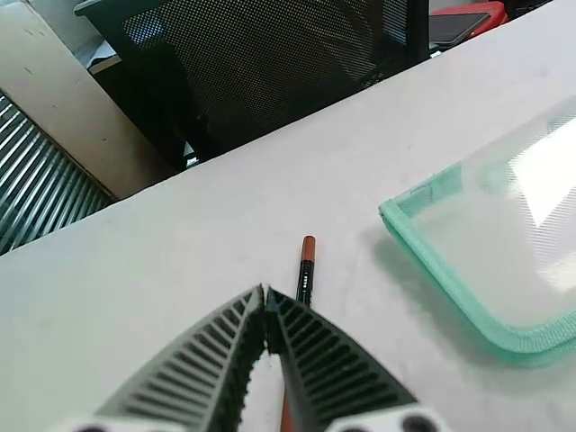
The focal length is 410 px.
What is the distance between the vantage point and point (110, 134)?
47.86 inches

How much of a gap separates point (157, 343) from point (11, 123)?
825mm

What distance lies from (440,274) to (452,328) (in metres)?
0.03

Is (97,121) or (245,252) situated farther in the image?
(97,121)

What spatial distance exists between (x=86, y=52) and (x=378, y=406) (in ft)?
6.05

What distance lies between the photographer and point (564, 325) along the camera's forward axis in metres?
0.18

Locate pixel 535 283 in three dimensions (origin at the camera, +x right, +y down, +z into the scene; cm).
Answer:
(13.2, 3.6, 21.8)

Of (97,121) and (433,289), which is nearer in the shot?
(433,289)

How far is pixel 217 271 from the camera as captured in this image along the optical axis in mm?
324

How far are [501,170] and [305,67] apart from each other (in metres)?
0.43

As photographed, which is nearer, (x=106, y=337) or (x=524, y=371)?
(x=524, y=371)

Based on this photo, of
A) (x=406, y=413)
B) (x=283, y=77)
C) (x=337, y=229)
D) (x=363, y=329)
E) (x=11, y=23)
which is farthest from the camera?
(x=11, y=23)

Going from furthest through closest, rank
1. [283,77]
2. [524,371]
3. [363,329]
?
1. [283,77]
2. [363,329]
3. [524,371]

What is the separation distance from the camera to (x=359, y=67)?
0.69m

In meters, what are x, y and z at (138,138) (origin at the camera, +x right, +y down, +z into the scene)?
(-0.505, -0.266, 1.368)

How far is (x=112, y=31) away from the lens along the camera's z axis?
529mm

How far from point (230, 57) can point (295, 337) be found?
57.1 cm

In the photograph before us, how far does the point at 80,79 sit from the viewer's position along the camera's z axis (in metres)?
1.23

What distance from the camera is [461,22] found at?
4.143 feet

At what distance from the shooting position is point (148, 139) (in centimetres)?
144.5

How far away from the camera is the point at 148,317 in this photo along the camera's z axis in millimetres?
315

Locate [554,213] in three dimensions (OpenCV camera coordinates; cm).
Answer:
(16.2, -0.2, 24.8)

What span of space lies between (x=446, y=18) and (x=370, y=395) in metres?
1.51
